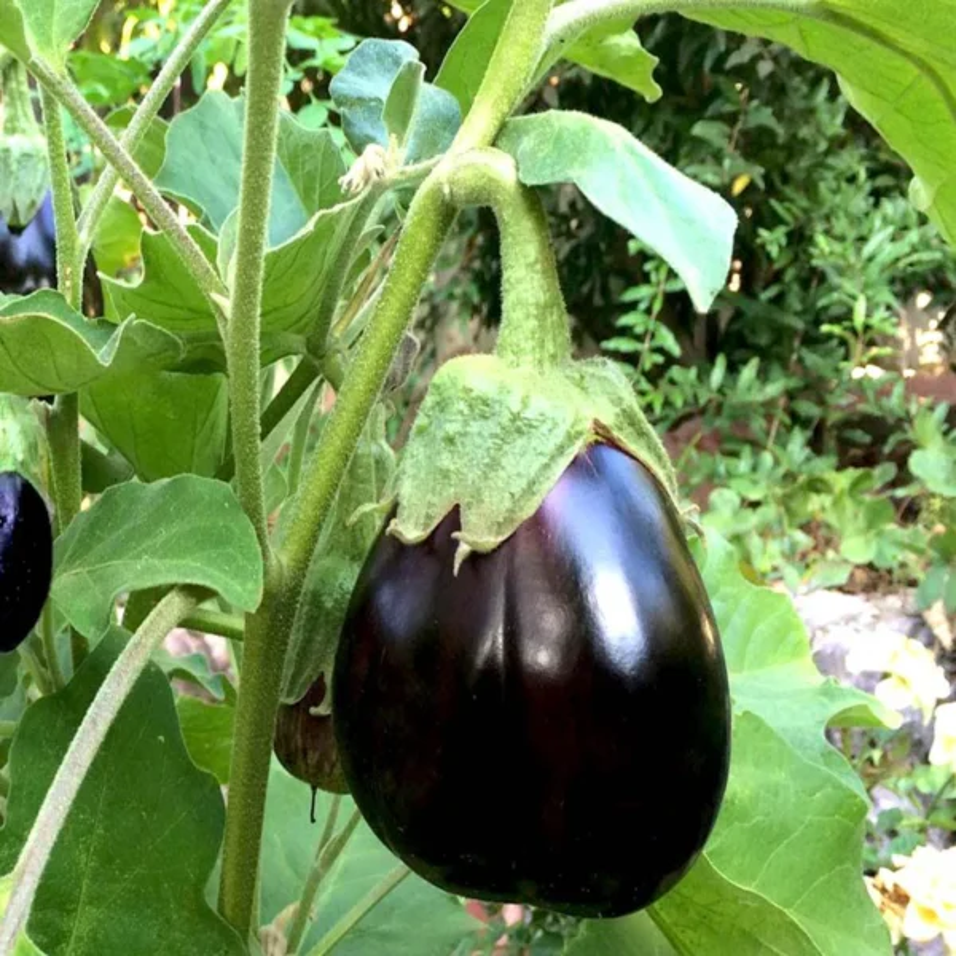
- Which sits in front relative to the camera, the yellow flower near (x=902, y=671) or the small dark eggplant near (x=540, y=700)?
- the small dark eggplant
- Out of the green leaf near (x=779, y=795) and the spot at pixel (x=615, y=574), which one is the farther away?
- the green leaf near (x=779, y=795)
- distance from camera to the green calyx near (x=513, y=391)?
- about 48.4 cm
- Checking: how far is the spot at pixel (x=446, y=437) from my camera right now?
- about 48.8 cm
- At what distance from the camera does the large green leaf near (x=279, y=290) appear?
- about 58.0 cm
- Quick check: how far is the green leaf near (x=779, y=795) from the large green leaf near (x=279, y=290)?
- about 24.8 cm
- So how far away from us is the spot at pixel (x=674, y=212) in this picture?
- about 47.0 cm
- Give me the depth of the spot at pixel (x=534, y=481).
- about 47.6 cm
